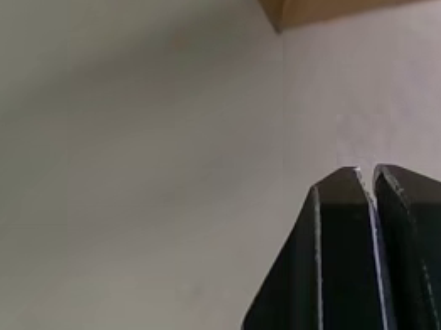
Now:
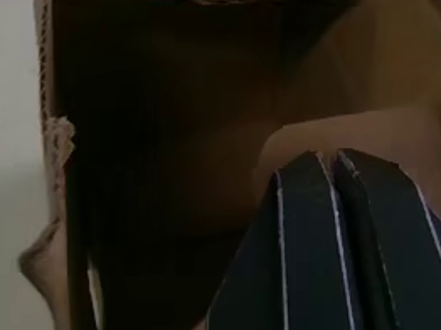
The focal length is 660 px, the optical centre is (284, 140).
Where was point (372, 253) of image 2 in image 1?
on the gripper
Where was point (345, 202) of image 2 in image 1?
on the gripper
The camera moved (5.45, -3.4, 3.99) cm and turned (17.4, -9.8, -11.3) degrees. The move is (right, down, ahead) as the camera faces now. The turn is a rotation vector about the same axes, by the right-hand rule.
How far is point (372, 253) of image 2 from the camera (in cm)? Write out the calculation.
Match in image 1: it moves with the camera, so can't triangulate
Depth by eye ≈ 6.9 cm
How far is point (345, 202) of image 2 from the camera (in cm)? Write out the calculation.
Match in image 1: it moves with the camera, so can't triangulate
Depth by eye ≈ 8.0 cm
